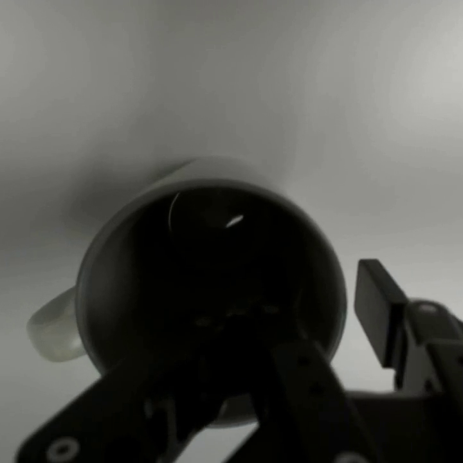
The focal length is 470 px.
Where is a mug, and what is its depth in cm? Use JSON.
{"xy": [160, 285], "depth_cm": 22.1}
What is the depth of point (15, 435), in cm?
29.8
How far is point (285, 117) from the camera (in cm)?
24.4
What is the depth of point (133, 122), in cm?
24.3
